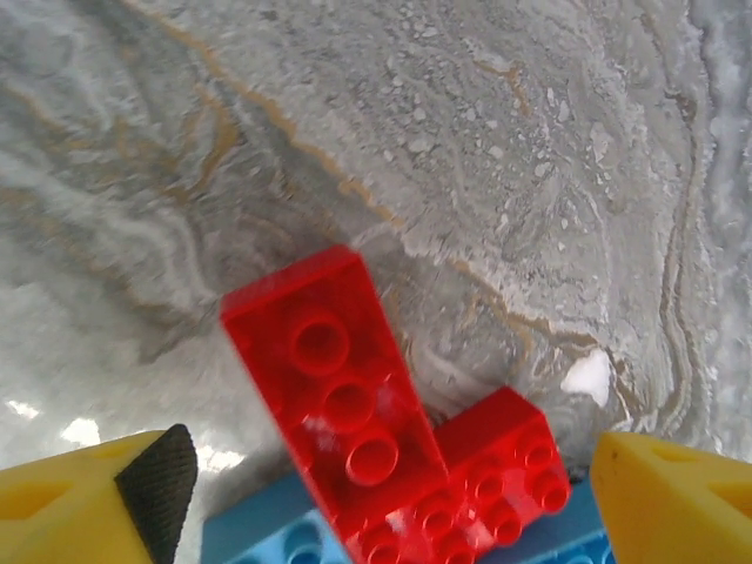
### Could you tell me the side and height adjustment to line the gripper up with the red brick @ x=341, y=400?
Left: 11 millimeters and up: 2 millimeters.

